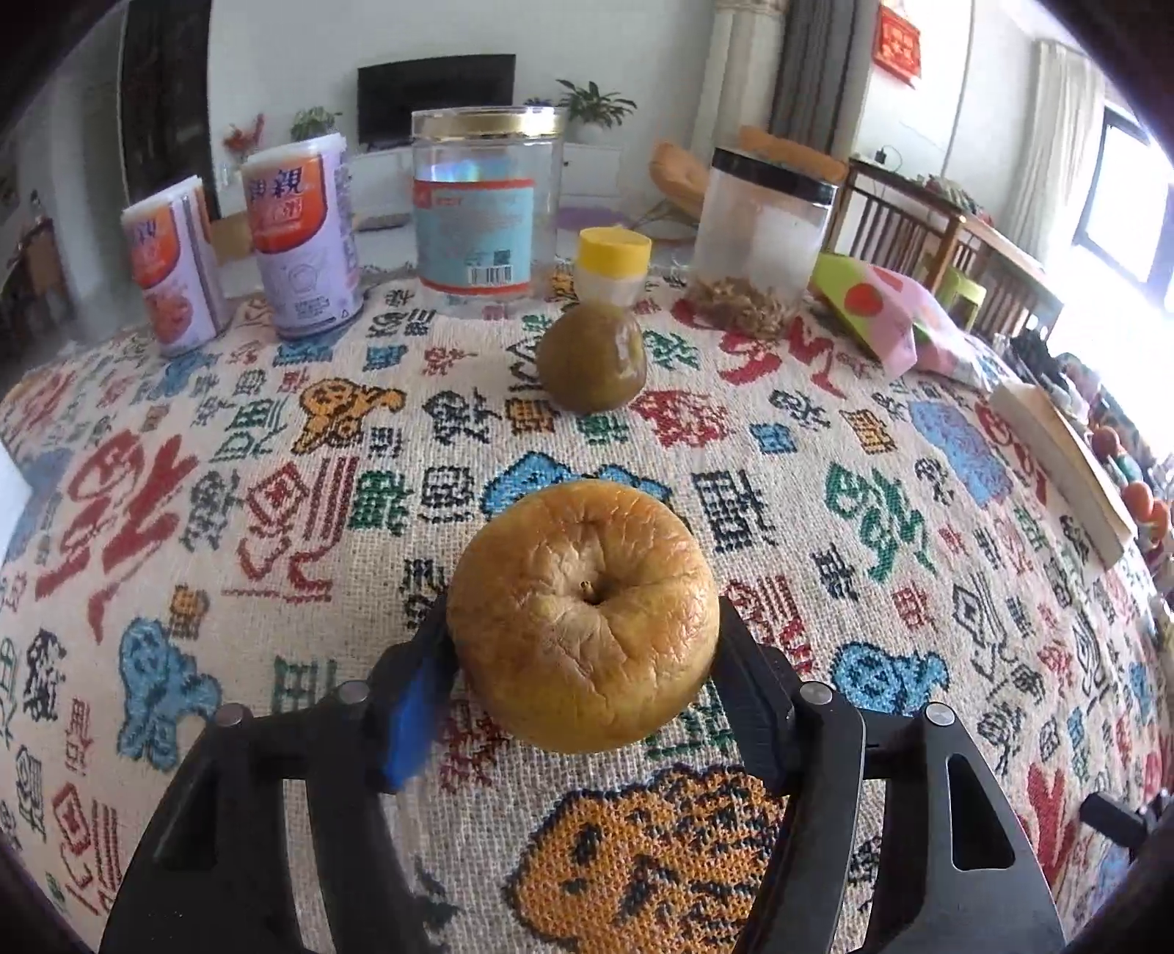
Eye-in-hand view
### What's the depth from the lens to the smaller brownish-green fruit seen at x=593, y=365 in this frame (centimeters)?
18.0 centimeters.

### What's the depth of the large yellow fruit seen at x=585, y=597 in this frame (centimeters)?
9.4 centimeters.

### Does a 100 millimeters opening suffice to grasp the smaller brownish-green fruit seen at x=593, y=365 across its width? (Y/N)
Y.

